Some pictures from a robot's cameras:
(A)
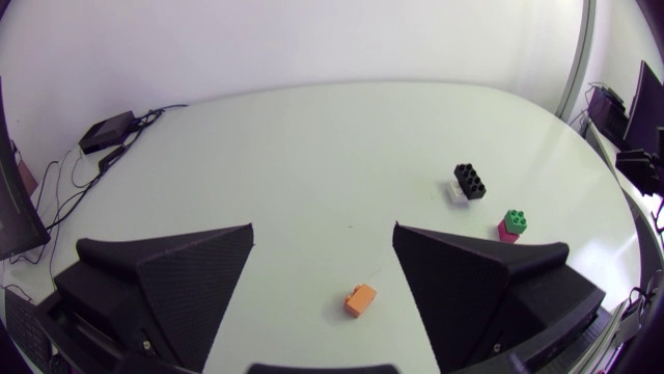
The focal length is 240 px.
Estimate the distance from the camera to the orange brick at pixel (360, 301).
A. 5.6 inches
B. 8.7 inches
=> B. 8.7 inches
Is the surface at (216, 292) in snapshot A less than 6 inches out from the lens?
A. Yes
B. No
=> A. Yes
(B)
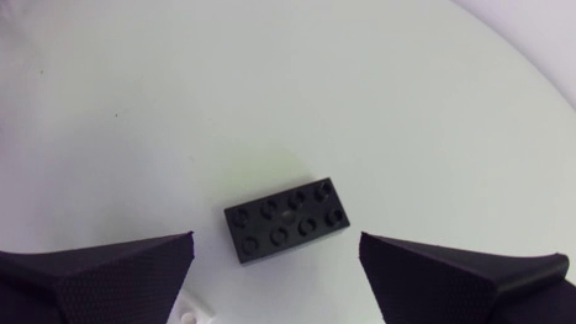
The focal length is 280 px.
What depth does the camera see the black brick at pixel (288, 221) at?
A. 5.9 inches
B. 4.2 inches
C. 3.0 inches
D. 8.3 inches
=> A. 5.9 inches
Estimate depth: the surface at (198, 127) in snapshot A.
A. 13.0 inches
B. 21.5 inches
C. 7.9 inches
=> B. 21.5 inches
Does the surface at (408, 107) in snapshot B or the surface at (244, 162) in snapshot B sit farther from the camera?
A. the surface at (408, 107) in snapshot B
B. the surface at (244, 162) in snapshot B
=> A. the surface at (408, 107) in snapshot B
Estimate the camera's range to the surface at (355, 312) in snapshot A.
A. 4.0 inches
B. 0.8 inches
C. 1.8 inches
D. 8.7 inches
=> D. 8.7 inches
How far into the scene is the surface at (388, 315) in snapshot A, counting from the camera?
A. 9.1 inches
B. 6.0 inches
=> A. 9.1 inches
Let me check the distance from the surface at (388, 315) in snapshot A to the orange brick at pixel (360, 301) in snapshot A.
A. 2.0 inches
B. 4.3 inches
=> A. 2.0 inches
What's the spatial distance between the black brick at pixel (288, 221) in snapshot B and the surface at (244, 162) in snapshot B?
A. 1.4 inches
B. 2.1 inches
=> B. 2.1 inches
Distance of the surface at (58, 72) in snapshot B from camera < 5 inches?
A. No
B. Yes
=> A. No
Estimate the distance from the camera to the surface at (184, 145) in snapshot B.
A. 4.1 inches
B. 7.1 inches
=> B. 7.1 inches
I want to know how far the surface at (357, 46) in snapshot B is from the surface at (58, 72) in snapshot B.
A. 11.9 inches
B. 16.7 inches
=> A. 11.9 inches
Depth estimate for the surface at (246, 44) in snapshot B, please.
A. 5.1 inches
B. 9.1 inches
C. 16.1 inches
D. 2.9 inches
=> B. 9.1 inches
